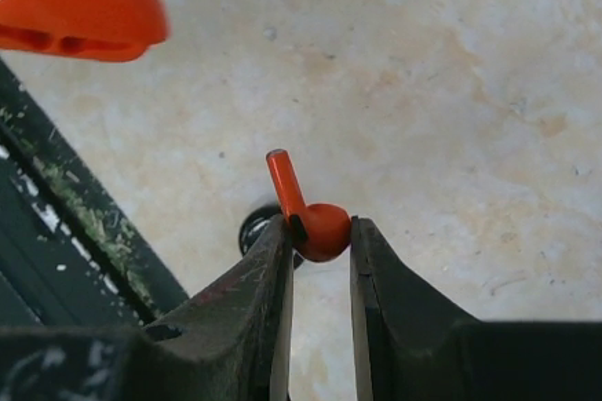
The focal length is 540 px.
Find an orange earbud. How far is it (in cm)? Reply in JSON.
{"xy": [321, 225], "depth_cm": 13.4}
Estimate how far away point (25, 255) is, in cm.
39.8
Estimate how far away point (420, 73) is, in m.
0.358
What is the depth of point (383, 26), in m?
0.356
